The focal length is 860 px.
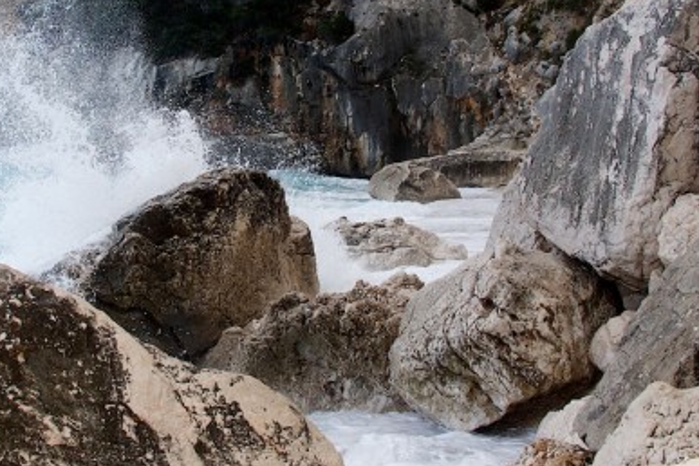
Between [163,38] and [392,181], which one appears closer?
[392,181]

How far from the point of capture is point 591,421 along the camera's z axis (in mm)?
3946

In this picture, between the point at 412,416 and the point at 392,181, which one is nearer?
the point at 412,416

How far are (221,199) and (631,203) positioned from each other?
2974 millimetres

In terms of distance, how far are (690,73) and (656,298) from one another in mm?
1888

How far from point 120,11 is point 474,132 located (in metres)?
17.8

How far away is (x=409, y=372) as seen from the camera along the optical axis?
17.4ft

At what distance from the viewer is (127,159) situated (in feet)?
39.0

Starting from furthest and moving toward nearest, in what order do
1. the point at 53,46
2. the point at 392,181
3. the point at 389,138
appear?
1. the point at 53,46
2. the point at 389,138
3. the point at 392,181

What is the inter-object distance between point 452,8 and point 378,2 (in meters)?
2.76

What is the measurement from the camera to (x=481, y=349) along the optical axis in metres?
4.96

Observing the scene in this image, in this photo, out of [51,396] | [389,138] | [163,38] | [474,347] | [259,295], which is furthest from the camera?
[163,38]

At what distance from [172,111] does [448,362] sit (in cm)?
3059

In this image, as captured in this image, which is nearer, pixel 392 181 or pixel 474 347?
pixel 474 347

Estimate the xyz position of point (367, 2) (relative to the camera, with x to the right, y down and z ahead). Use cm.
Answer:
(68, -868, 3198)

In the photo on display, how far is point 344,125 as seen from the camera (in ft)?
98.8

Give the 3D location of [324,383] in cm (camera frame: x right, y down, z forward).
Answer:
(-17, 98, 563)

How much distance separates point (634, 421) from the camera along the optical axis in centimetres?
324

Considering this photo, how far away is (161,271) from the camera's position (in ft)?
21.0

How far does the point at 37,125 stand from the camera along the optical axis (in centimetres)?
3105

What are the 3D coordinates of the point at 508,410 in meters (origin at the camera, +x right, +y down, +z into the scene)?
(0.89, 1.00, 4.98)

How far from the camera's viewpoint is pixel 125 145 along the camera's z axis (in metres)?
14.5

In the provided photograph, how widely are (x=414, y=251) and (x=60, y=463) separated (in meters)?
8.51
